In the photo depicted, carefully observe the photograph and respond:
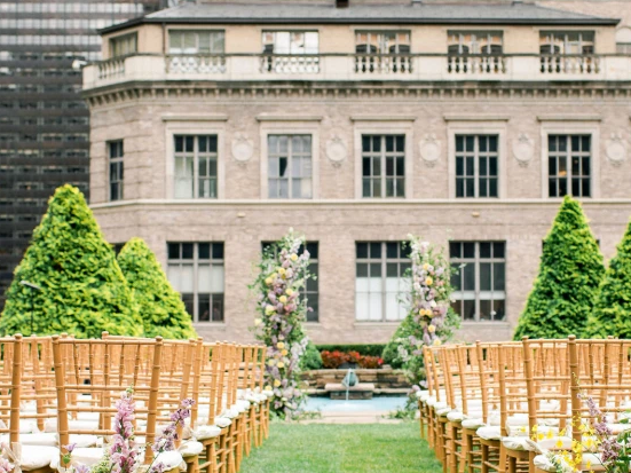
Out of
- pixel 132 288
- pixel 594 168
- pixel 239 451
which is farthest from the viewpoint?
pixel 594 168

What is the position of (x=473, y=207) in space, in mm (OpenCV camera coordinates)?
(4811, -863, 31956)

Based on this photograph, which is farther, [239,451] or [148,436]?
[239,451]

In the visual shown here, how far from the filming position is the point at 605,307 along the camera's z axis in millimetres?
16499

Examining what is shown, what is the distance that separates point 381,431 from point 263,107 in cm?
1959

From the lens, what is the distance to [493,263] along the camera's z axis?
31.9 metres

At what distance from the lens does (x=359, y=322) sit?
104ft

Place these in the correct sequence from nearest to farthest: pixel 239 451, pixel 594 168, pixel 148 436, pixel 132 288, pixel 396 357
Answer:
1. pixel 148 436
2. pixel 239 451
3. pixel 132 288
4. pixel 396 357
5. pixel 594 168

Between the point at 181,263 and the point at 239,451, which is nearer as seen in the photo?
the point at 239,451

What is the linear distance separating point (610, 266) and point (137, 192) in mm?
17747

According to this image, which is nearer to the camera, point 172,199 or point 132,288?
point 132,288

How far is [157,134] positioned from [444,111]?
8766 mm

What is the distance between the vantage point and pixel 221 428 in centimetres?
759

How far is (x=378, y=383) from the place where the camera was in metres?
28.4

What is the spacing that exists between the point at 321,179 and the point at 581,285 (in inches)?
537

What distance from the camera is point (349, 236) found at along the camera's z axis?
31.9 metres

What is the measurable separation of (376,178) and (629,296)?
16464mm

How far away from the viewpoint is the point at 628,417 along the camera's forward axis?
6.23 meters

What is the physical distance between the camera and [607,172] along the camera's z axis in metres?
32.0

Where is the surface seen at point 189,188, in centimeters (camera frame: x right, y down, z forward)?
(-384, -145, 3224)

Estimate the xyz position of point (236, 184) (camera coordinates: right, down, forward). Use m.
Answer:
(-2.40, -1.55, 32.05)

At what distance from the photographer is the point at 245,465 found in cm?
1012

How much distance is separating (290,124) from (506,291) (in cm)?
829
